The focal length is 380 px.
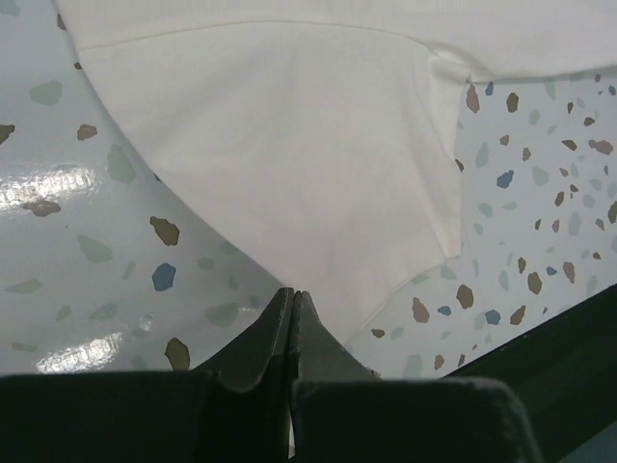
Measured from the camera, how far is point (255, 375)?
0.227 ft

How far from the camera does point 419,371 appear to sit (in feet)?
0.877

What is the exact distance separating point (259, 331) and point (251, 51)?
0.583 ft

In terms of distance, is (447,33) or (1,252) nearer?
(1,252)

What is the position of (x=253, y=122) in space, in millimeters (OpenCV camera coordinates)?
(-36, -65, 218)

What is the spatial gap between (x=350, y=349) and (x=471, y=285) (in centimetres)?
10.7

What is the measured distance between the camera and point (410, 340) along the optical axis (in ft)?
0.867

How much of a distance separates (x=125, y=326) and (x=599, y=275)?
376 millimetres

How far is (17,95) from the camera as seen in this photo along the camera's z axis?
7.26 inches

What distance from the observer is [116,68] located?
19.8 centimetres

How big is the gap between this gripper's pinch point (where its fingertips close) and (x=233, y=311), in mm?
87

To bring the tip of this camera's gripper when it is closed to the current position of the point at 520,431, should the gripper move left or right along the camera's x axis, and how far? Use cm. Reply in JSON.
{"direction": "right", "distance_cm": 2.5}

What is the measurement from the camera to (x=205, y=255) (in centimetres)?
21.6

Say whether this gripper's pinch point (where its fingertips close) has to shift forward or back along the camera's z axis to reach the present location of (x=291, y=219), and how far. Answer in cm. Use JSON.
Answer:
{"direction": "forward", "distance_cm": 7.9}

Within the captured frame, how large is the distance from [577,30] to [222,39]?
0.962 ft

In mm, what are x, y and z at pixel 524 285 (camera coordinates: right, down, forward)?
(169, 40, 299)

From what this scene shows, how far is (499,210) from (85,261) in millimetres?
282

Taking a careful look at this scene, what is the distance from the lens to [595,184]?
12.78 inches

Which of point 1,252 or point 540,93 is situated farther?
point 540,93

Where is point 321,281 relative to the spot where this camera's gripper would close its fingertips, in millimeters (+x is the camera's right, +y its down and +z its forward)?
(12, 5, 88)

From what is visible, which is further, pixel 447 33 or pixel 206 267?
pixel 447 33

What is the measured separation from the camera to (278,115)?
0.730 ft

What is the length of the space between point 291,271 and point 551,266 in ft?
0.739

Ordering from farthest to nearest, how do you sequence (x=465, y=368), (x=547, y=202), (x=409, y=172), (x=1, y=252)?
(x=547, y=202) > (x=465, y=368) > (x=409, y=172) > (x=1, y=252)

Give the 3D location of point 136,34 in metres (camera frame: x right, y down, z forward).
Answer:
(-0.096, -0.108, 0.200)

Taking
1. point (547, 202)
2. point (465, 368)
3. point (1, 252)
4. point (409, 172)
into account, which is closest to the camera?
point (1, 252)

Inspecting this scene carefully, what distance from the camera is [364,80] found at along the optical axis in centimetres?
23.9
